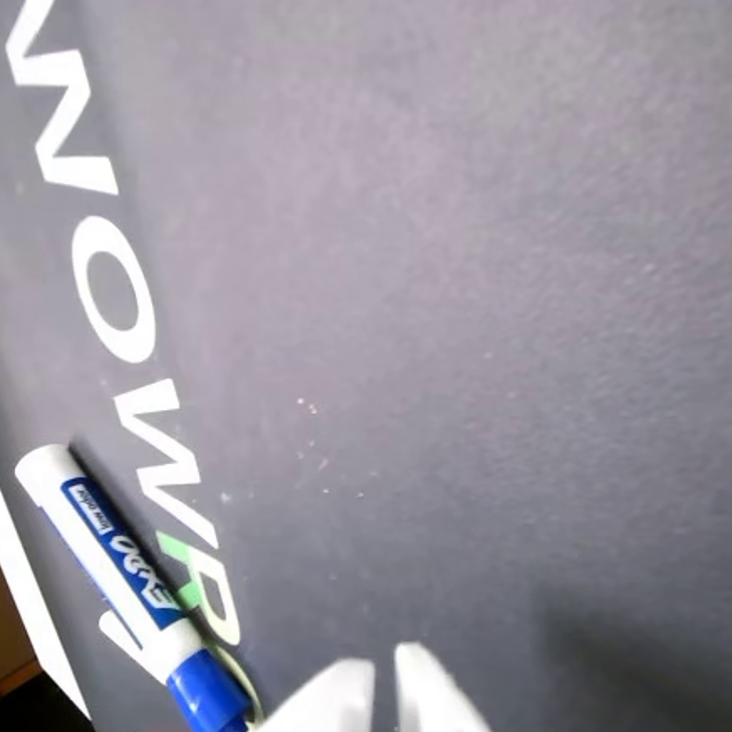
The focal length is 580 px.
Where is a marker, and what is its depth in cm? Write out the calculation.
Location: (213, 702)
Endpoints: (115, 610), (159, 580)
Size in the image = √((159 - 115)² + (610 - 580)²) = 53 px
True size ≈ 1.7 cm
Depth = focal length × true size / size in the image = 580 × 1.7 / 53 = 18.6 cm
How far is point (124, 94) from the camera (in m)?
0.121
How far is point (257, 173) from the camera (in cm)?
10.3
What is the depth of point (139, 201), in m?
0.131
